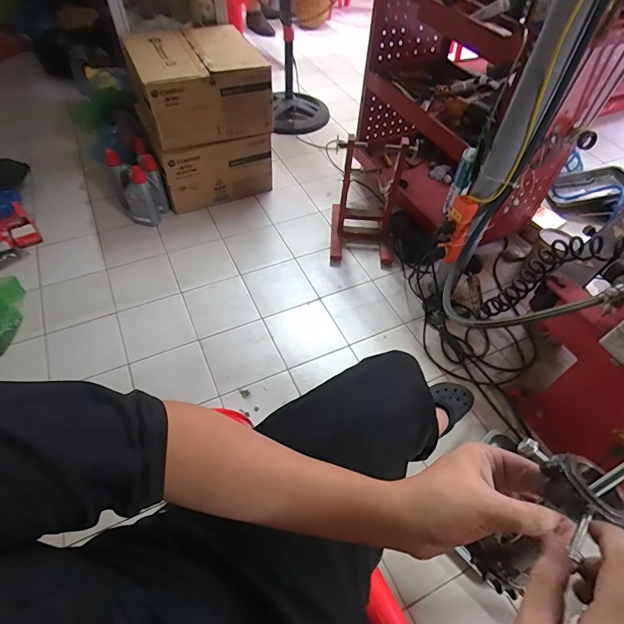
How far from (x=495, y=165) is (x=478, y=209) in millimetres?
114

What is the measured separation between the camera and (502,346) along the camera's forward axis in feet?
4.01

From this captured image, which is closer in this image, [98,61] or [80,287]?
[80,287]

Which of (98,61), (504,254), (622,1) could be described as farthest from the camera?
(98,61)

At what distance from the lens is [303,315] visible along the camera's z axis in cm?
128.4

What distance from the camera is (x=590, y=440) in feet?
2.86

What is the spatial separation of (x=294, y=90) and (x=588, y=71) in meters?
1.42

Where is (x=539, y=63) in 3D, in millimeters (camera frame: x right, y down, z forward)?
(448, -489, 777)

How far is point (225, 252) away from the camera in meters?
1.44

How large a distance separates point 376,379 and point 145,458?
0.31m

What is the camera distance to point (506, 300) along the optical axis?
118.8cm

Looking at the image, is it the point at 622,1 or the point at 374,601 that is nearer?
the point at 374,601

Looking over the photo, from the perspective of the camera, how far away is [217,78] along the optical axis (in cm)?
127.6

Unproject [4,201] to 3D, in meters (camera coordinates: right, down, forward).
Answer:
(-1.111, -0.401, 1.425)

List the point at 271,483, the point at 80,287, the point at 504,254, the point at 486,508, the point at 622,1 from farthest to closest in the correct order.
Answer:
the point at 504,254 → the point at 80,287 → the point at 622,1 → the point at 271,483 → the point at 486,508

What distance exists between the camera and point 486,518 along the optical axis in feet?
0.84

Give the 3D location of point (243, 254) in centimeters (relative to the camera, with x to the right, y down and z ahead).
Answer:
(-25.0, -21.0, 144.2)

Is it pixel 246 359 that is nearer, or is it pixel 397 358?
pixel 397 358

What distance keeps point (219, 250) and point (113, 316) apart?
0.44m

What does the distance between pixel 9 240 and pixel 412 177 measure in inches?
63.66

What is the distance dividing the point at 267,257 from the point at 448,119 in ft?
2.60

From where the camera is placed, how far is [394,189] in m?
1.34

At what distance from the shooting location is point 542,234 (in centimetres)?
136.2
